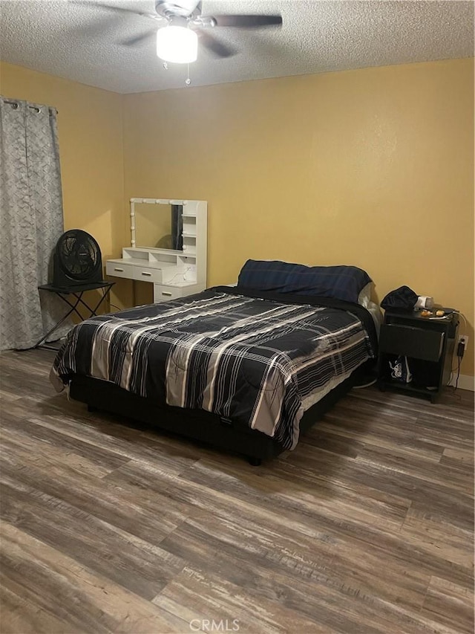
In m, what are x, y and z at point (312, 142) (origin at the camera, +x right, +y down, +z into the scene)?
(0.64, -1.49, 4.16)

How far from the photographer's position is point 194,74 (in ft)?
13.8

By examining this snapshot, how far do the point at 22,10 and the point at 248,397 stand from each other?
266 cm

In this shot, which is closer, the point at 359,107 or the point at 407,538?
the point at 407,538

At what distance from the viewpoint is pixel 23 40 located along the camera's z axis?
347cm

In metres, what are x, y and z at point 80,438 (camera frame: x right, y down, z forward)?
(-0.92, 0.71, 2.86)

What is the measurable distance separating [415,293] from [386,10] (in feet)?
6.60

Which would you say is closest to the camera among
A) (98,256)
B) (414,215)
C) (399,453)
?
(399,453)

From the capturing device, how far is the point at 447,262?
12.3 ft

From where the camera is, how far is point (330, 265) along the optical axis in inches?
167

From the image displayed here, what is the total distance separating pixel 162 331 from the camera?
2.94 meters

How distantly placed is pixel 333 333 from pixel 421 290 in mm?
1162

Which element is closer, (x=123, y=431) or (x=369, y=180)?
(x=123, y=431)

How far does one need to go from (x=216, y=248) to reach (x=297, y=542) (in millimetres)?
3292

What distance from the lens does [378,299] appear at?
4109 millimetres

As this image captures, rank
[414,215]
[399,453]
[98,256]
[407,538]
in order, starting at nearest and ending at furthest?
[407,538] → [399,453] → [414,215] → [98,256]

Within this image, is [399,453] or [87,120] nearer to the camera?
[399,453]

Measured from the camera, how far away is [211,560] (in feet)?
6.33

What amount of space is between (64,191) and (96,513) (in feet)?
11.3

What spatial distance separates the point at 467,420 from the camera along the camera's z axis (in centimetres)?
327

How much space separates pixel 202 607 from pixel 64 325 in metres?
3.66

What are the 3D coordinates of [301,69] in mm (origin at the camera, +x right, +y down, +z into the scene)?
(518, -1995, 3930)

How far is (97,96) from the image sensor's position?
16.0ft
